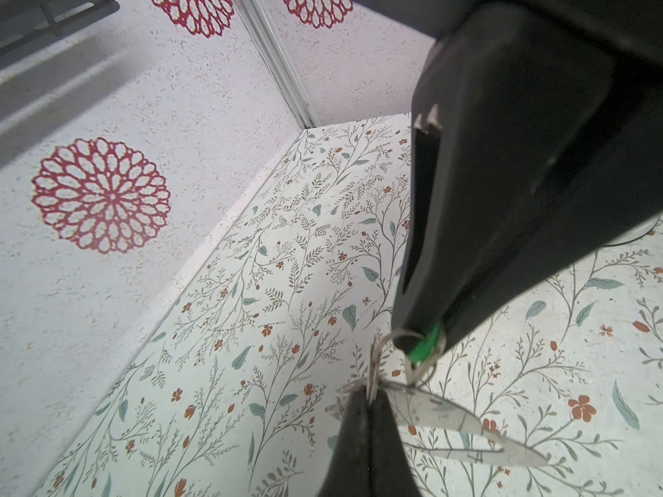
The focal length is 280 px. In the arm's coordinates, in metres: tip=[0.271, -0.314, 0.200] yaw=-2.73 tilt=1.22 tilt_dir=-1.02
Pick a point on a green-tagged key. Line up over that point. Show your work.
Green-tagged key: pixel (425, 350)
Where the gripper would land: (448, 468)
Gap right in the image ≈ 0.026 m, ignoring height (the point only appears left of the landing spot because of the viewpoint)
Gap up in the image ≈ 0.007 m
Image right, in the arm's axes = (cos(yaw), sin(yaw)) = (cos(-2.73), sin(-2.73)) = (-0.916, -0.400)
Image up, in the arm's axes = (-sin(yaw), cos(yaw)) = (0.400, -0.916)
Move = gap right × image right + gap up × image up = 0.026 × (-0.916, -0.400) + 0.007 × (0.400, -0.916) = (-0.021, -0.017) m
Target = tip + move = (0.271, -0.314) + (-0.021, -0.017) = (0.250, -0.331) m
Distance to move = √((-0.021)² + (-0.017)²) = 0.027 m
Already lined up (within 0.02 m)? 0.027 ≥ 0.02, so no
